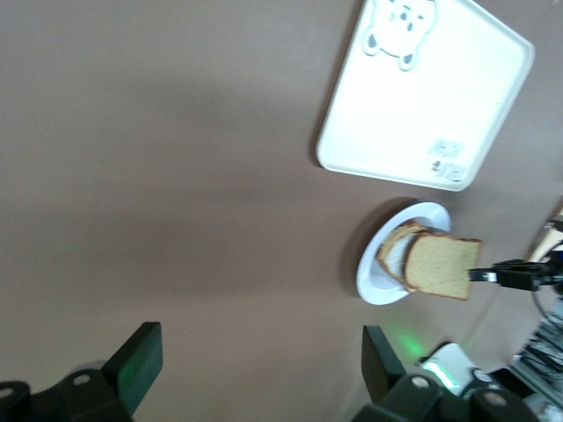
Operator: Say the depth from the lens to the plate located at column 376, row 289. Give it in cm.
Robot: ~63.2 centimeters.
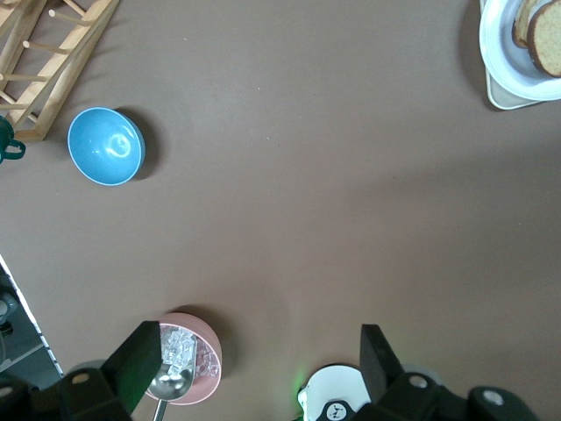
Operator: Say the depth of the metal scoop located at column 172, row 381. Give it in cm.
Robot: ~68.1 centimeters.
